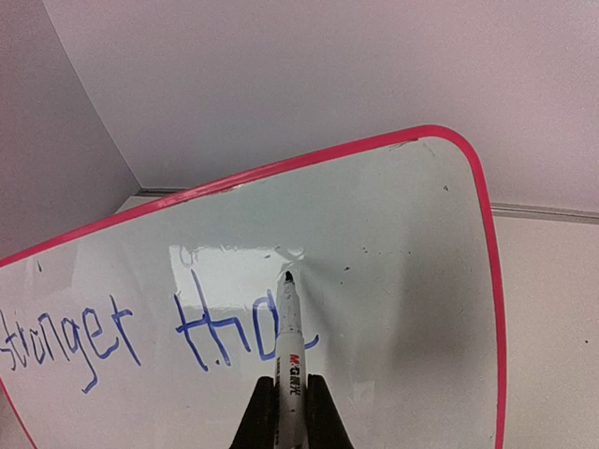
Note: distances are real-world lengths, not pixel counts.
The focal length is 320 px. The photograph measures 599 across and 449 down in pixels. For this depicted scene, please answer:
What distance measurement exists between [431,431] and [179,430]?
156mm

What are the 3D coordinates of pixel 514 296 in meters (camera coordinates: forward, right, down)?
(0.314, 0.263, 0.084)

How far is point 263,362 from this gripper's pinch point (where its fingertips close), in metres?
0.071

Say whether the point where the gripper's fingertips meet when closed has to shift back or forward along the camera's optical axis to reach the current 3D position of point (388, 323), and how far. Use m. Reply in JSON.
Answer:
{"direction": "forward", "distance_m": 0.055}

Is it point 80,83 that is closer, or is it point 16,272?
point 16,272

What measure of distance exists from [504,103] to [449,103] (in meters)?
0.077

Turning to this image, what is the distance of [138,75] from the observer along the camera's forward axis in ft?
1.813

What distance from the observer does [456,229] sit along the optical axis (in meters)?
0.141

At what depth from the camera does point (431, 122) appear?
0.407 metres

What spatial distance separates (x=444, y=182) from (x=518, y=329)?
26.8 cm

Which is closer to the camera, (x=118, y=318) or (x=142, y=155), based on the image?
(x=118, y=318)

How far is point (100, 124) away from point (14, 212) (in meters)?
0.316

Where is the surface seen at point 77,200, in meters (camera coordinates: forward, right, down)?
(0.671, -0.529, -0.060)

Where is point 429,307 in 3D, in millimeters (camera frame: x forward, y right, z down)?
(146, 67, 40)

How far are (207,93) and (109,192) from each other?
1.412ft

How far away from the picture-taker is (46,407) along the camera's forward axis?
0.620ft

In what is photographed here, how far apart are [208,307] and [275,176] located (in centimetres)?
7.5

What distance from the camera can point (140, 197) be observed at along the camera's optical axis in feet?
2.564

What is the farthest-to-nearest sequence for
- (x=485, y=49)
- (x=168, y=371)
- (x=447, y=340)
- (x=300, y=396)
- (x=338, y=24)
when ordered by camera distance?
(x=338, y=24), (x=485, y=49), (x=168, y=371), (x=447, y=340), (x=300, y=396)

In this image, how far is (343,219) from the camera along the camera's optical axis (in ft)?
0.486

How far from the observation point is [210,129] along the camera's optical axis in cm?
59.0

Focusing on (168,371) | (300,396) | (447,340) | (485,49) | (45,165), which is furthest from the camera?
(45,165)

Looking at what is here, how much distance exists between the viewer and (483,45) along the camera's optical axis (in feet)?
0.991

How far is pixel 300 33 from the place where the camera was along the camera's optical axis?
39.1 cm

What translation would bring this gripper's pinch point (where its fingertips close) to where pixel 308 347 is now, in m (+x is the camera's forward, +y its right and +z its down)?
(0.062, 0.006, 0.011)

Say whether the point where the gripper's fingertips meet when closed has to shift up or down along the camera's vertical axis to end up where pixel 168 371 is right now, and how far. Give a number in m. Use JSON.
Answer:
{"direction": "down", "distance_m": 0.035}

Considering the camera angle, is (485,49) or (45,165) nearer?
(485,49)
